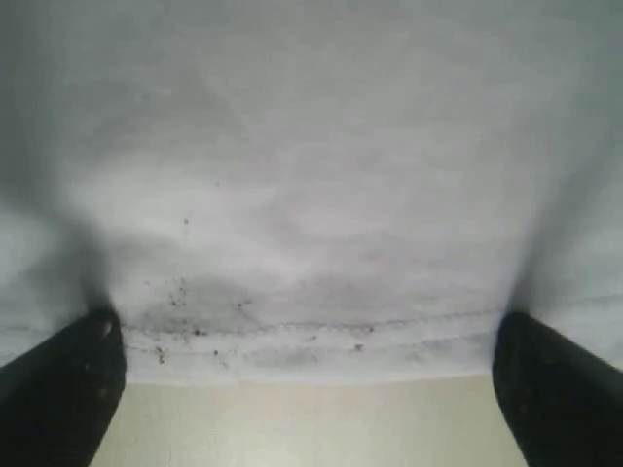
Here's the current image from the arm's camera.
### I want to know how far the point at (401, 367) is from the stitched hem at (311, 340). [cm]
That's roughly 2.3 cm.

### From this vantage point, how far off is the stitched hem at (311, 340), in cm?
Roughly 11.7 cm.

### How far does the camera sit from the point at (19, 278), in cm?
Somewhere near 10.7 cm.

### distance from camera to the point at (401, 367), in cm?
Close to 11.7 cm.

